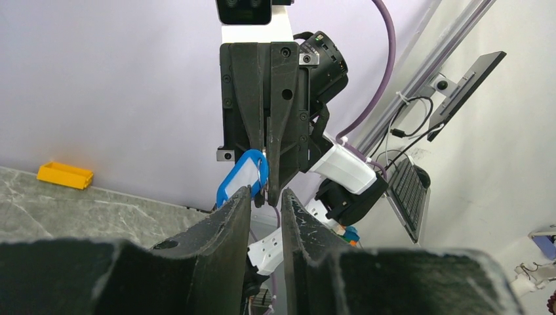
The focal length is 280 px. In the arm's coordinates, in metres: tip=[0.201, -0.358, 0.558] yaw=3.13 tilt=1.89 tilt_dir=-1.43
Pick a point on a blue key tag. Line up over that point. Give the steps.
Blue key tag: pixel (248, 174)
Spot straight below the gripper: (265, 192)
Gap right in the image ≈ -0.012 m
Gap up in the image ≈ 0.010 m
Image right, in the arm's axes = (cos(yaw), sin(yaw)) = (cos(3.13), sin(3.13)) = (-1.000, 0.012)
Image up, in the arm's axes = (-sin(yaw), cos(yaw)) = (-0.012, -1.000)
Move = gap right × image right + gap up × image up = -0.012 × (-1.000, 0.012) + 0.010 × (-0.012, -1.000) = (0.012, -0.010) m
New position = tip + move = (0.201, -0.358) + (0.012, -0.010) = (0.213, -0.368) m
Distance to move = √(0.012² + (-0.010)²) = 0.016 m
Lined up already (within 0.02 m)? 0.016 < 0.02, so yes
